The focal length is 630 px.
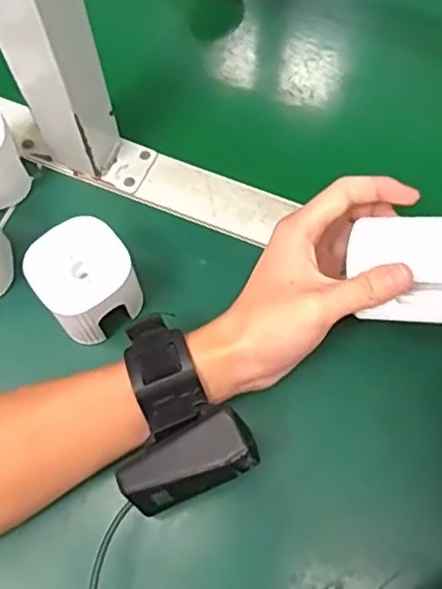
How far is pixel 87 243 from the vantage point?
0.373 m

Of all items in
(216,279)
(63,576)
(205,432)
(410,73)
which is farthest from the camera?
(410,73)

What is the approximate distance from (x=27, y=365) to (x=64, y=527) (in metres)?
0.113

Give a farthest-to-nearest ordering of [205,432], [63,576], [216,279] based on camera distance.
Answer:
[216,279] → [63,576] → [205,432]

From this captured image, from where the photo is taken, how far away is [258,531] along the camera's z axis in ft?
1.264

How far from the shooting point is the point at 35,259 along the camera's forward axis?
365mm

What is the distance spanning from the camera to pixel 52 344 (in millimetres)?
442

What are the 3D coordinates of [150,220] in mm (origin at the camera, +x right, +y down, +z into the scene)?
(-51, -54, 449)

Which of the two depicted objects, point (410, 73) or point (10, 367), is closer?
point (10, 367)

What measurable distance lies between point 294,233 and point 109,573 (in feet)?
0.707

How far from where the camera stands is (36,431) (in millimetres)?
336

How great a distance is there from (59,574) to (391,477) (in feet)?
0.651

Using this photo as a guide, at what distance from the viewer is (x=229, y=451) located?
0.326 meters

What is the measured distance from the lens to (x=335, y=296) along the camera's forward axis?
32.8 centimetres

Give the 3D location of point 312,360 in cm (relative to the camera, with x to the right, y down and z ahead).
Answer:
(5.7, 4.0, 39.9)

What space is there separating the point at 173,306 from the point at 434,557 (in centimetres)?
21.5

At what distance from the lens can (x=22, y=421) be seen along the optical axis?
1.102 feet

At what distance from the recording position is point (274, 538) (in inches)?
15.11

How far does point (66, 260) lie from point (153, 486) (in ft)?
0.447

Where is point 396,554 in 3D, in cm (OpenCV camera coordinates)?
(10.3, 15.0, 38.1)

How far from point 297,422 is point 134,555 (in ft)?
0.390

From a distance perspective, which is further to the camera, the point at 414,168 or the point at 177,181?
the point at 414,168

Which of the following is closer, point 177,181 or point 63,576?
point 63,576
